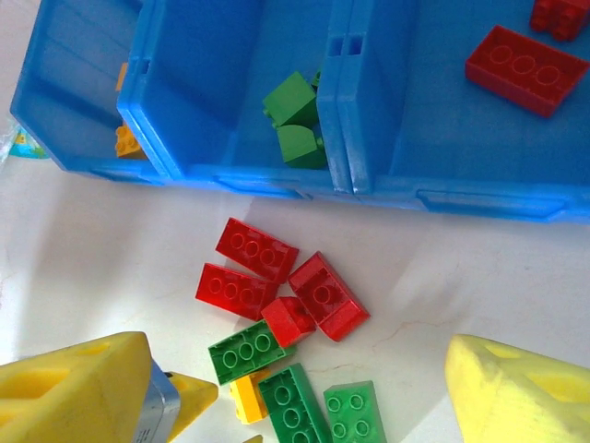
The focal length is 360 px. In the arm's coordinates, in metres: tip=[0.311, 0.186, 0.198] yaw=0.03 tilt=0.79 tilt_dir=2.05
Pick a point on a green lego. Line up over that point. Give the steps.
Green lego: at (351, 403)
Where the gripper would land: (399, 322)
Error right in the image ≈ -0.031 m
Error up in the image ≈ -0.053 m
Image right, in the arm's axes = (cos(yaw), sin(yaw)) = (cos(0.03), sin(0.03)) = (1.000, 0.030)
Image up, in the arm's axes = (-sin(yaw), cos(yaw)) = (-0.030, 1.000)
Move = error right × image right + error up × image up = -0.031 × (1.000, 0.030) + (-0.053) × (-0.030, 1.000) = (-0.029, -0.054) m
New position = tip + move = (0.311, 0.186) + (-0.029, -0.054) = (0.282, 0.132) m
Distance to move = √((-0.029)² + (-0.054)²) = 0.061 m
Lined up before the move (within 0.02 m)? 0.061 ≥ 0.02, so no
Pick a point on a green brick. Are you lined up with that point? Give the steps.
Green brick: at (251, 350)
Where the gripper would land: (399, 322)
Error right in the image ≈ -0.113 m
Error up in the image ≈ -0.024 m
Image right, in the arm's axes = (cos(yaw), sin(yaw)) = (cos(0.03), sin(0.03)) = (1.000, 0.030)
Image up, in the arm's axes = (-sin(yaw), cos(yaw)) = (-0.030, 1.000)
Move = error right × image right + error up × image up = -0.113 × (1.000, 0.030) + (-0.024) × (-0.030, 1.000) = (-0.112, -0.027) m
New position = tip + move = (0.311, 0.186) + (-0.112, -0.027) = (0.199, 0.159) m
Distance to move = √((-0.112)² + (-0.027)²) = 0.115 m
Lined up (within 0.02 m)? 0.115 ≥ 0.02, so no
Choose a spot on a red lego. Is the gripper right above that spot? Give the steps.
Red lego: at (519, 68)
Where the gripper would land: (399, 322)
Error right in the image ≈ 0.091 m
Error up in the image ≈ 0.165 m
Image right, in the arm's axes = (cos(yaw), sin(yaw)) = (cos(0.03), sin(0.03)) = (1.000, 0.030)
Image up, in the arm's axes = (-sin(yaw), cos(yaw)) = (-0.030, 1.000)
Move = error right × image right + error up × image up = 0.091 × (1.000, 0.030) + 0.165 × (-0.030, 1.000) = (0.086, 0.168) m
New position = tip + move = (0.311, 0.186) + (0.086, 0.168) = (0.397, 0.354) m
Distance to move = √(0.086² + 0.168²) = 0.189 m
Lined up (within 0.02 m)? 0.189 ≥ 0.02, so no
